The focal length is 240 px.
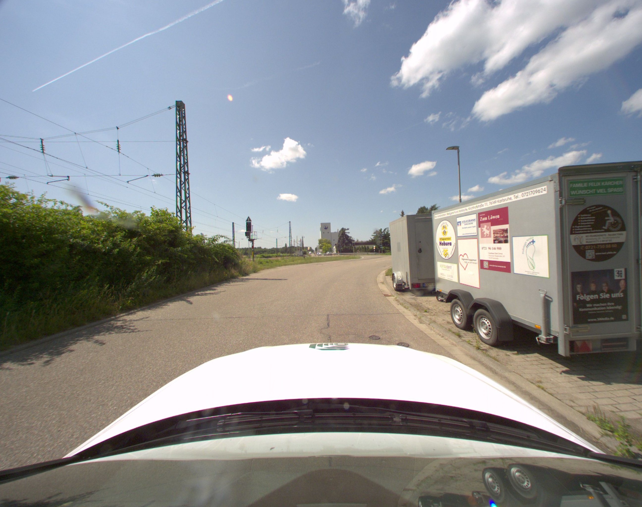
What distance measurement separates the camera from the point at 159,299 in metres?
7.40

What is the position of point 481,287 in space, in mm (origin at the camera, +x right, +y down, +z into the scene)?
(2676, 605, 4119)

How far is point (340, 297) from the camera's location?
7.84 m

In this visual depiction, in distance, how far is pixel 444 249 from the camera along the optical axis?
5.25 m

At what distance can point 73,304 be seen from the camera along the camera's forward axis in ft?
17.0

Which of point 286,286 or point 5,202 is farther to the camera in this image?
point 286,286

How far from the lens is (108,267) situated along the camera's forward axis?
6.88 meters

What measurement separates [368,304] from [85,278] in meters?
7.48

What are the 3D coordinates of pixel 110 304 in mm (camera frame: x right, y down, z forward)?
(-5246, 1271, 5852)

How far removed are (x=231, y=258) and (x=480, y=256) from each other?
14.2 m

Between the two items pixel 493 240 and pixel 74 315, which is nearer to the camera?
pixel 493 240

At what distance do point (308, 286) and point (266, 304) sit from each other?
3.42 metres

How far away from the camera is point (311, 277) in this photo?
44.2ft

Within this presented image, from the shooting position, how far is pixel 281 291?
9064 mm

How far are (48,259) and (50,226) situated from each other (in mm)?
933

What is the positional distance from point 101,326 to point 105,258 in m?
2.67

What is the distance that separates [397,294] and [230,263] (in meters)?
11.3

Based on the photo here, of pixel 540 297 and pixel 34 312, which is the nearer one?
pixel 540 297

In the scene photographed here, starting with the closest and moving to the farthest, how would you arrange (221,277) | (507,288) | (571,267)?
1. (571,267)
2. (507,288)
3. (221,277)

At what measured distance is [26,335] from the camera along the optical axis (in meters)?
4.10

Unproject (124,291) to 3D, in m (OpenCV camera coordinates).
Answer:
(-5.78, 1.13, 6.92)

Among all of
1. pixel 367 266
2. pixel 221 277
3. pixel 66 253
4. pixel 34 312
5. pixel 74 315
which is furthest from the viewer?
pixel 367 266

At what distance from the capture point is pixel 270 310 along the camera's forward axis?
20.5 ft
